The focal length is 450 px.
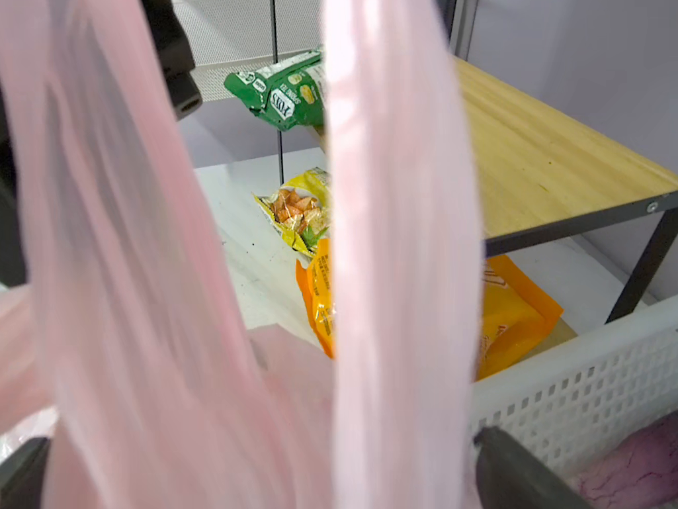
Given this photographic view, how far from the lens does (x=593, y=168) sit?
0.34m

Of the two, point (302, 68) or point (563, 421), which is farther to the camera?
point (302, 68)

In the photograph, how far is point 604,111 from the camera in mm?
530

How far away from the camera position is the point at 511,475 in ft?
0.30

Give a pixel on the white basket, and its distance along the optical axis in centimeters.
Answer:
[595, 367], 32.6 centimeters

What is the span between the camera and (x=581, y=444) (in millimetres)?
354

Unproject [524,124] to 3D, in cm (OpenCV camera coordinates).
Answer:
(14.4, -10.0, 38.1)

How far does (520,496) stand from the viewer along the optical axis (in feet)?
0.29

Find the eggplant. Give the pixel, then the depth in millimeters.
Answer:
(669, 459), 343 millimeters

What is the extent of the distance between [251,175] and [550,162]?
41.8 cm

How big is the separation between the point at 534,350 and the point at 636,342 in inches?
3.11

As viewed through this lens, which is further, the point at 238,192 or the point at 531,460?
the point at 238,192

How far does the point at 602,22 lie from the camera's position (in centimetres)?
50.6

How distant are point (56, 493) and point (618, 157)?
1.230 feet

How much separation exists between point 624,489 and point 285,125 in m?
0.32

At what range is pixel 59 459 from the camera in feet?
0.27

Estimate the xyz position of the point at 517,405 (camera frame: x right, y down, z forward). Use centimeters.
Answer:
(10.2, 8.2, 30.3)

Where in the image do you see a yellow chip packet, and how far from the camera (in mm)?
[516,308], 378 mm

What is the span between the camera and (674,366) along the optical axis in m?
0.37

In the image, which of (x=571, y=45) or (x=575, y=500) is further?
(x=571, y=45)
